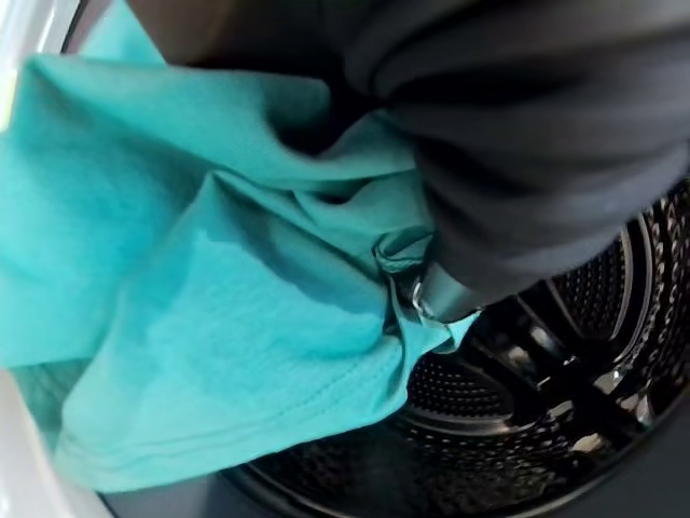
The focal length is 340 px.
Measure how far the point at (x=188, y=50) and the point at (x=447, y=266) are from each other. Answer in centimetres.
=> about 7.7 cm
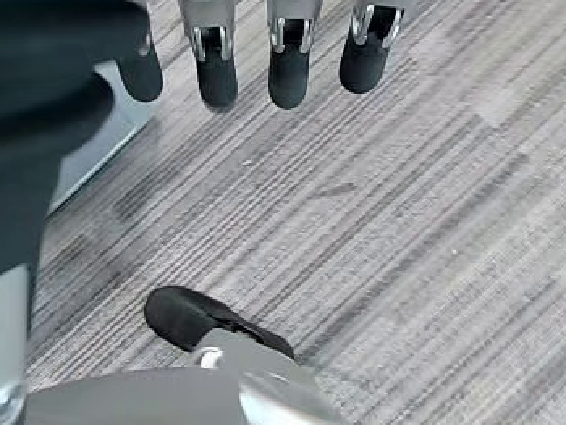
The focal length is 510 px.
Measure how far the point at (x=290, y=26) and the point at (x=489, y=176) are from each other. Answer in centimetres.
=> about 48.7 cm
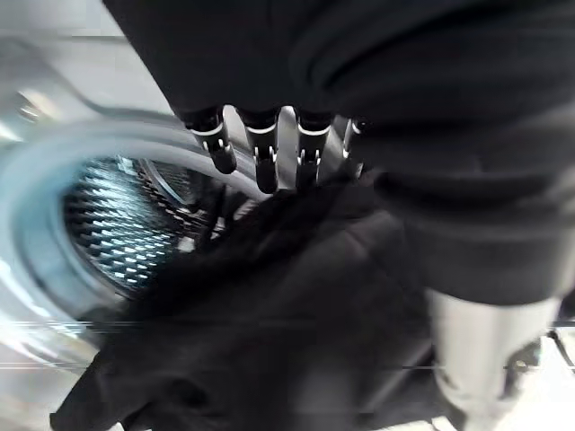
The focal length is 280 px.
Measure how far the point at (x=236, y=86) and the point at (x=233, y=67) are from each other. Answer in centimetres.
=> about 0.8 cm
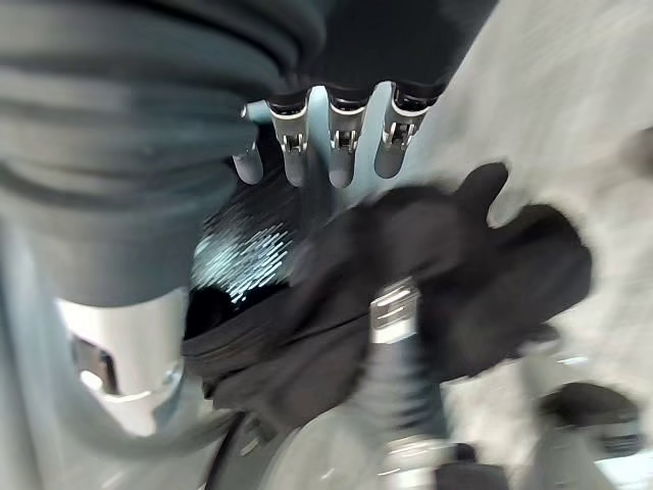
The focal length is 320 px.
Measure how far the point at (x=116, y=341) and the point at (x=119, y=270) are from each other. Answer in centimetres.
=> about 2.0 cm
